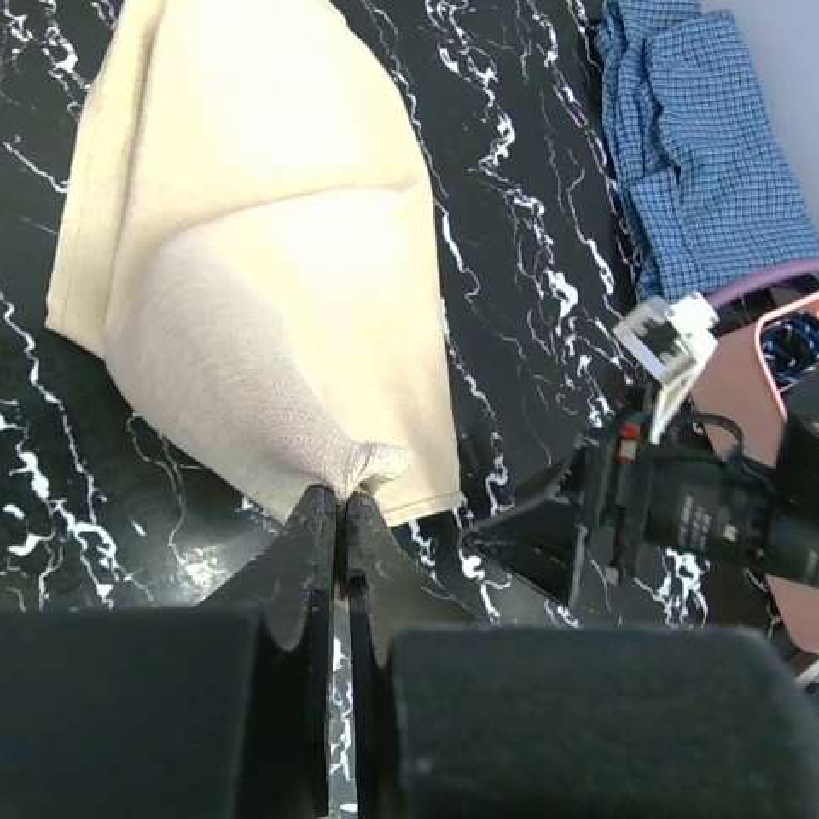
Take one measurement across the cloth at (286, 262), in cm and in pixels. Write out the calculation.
Real size ≈ 25.8 cm
Endpoints: (55, 262), (435, 262)
Size in the image = 435 - 55 = 380 px
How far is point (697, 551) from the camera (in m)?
0.356
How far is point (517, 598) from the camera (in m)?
0.488
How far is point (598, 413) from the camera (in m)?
0.551
